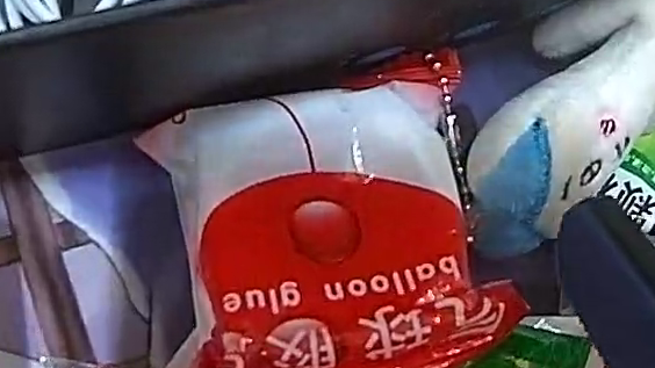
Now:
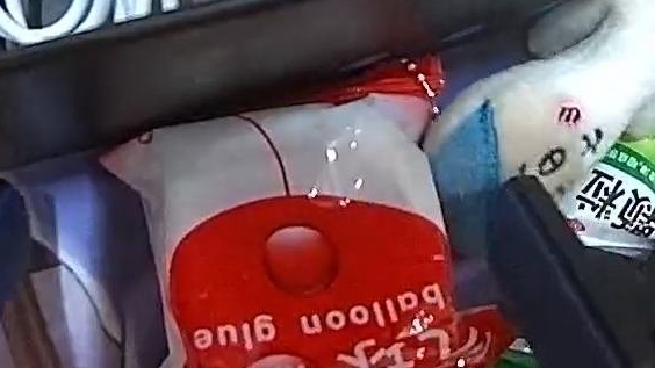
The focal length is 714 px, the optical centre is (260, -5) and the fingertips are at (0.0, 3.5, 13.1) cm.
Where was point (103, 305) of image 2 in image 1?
[132, 282]
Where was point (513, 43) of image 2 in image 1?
[521, 37]
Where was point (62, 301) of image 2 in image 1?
[87, 280]
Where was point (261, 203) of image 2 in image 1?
[288, 178]
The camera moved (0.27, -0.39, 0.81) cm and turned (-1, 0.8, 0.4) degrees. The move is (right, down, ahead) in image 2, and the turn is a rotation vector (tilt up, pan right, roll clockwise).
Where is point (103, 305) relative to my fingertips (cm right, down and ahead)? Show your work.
Same point in image 1: (132, 282)
Lens distortion: too large to triangulate
Estimated depth ≈ 12.0 cm
Right of the camera ≈ -2.9 cm
Down from the camera ≈ 5.7 cm
Offset = (right, down, depth) − fingertips = (-2.9, 5.7, 12.0) − (0.0, 3.5, 13.1) = (-2.9, 2.2, -1.1) cm
Between the fingers? no
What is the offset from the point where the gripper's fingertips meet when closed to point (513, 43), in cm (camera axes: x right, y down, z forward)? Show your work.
Same point in image 1: (521, 37)
Lens distortion: small
Without the rotation = (521, 37) rotated by (1, -0.8, -0.4) degrees = (510, 23)
Disparity in y = 23 − 43 = -20 px
Pixels from centre = 23 − (-5) = 28 px
Depth = (focal length × move down − pixels from centre × move ahead) ÷ disparity = (714 × (-0.39) − 28 × 0.81) ÷ (-20) = (-278.46 − 22.68) ÷ (-20) = -301.14 ÷ (-20) = 15.1 cm
Right of the camera ≈ 5.6 cm
Down from the camera ≈ 1.1 cm
Offset = (right, down, depth) − fingertips = (5.6, 1.1, 15.1) − (0.0, 3.5, 13.1) = (5.6, -2.4, 2.0) cm
Between the fingers? no
